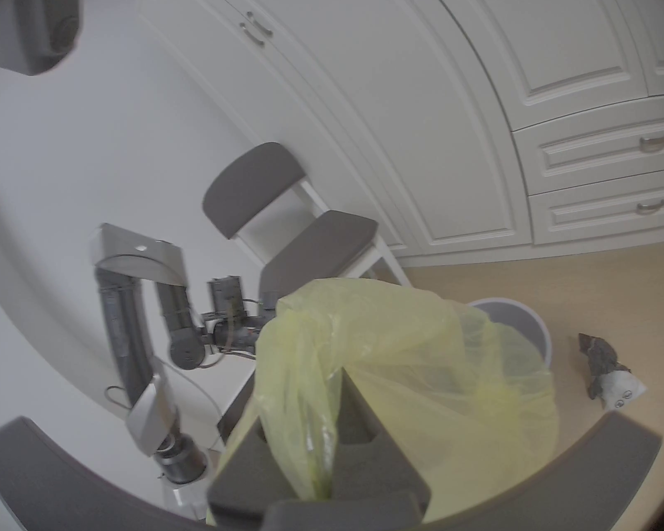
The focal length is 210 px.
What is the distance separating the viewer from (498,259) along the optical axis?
2.180 feet

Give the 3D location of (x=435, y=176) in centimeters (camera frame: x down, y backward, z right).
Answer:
(-24.9, -55.3, 30.1)

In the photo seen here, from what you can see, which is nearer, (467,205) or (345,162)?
(467,205)

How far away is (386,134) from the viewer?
1.708 feet

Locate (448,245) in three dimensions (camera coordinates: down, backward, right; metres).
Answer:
(-0.069, -0.731, 0.427)

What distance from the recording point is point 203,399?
0.78 m

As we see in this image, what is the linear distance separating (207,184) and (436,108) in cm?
87.2

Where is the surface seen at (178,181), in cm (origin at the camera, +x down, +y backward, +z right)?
(-34.3, -70.3, -63.2)

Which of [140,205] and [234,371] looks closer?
[140,205]

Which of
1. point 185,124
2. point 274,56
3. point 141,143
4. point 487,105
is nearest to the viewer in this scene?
point 487,105

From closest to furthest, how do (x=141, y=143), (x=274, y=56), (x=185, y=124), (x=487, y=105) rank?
(x=487, y=105), (x=274, y=56), (x=141, y=143), (x=185, y=124)

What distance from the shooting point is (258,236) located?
1.01 meters

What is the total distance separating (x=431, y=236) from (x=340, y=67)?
0.61m

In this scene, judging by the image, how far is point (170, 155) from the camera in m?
0.66

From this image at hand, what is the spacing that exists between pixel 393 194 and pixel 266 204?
1.463 feet

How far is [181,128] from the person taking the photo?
25.96 inches

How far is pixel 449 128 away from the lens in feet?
1.40

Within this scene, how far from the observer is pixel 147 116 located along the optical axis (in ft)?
1.84

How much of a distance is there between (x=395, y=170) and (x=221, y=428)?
4.141 feet

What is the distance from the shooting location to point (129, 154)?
56.1cm

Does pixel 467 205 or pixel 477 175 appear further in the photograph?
pixel 467 205

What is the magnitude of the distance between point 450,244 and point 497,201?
247 millimetres

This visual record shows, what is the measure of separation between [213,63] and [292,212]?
2.568 ft
